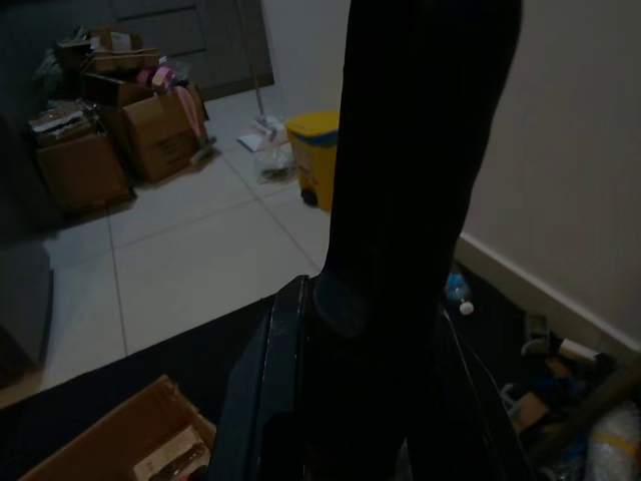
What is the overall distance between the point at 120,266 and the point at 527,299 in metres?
1.041

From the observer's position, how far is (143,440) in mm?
587

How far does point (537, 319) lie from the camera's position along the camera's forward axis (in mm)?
767

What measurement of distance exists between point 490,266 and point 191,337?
661 mm

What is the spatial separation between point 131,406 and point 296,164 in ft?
2.852

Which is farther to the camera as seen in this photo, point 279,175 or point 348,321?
point 279,175

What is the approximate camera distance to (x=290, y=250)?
1.087m

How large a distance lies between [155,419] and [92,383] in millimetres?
308

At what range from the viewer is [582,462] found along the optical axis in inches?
21.84

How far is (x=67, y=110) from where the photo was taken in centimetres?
135.0

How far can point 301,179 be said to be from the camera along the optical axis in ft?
4.181

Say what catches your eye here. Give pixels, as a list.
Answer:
- dark stem (421, 200)

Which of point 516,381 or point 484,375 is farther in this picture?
point 516,381

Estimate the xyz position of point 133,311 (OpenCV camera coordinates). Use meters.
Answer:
(-0.462, 0.180, 0.968)

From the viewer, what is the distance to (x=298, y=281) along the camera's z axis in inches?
3.30

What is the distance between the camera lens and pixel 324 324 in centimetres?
7.1

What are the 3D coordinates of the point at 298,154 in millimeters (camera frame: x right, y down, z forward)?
(-80, -248, 1227)
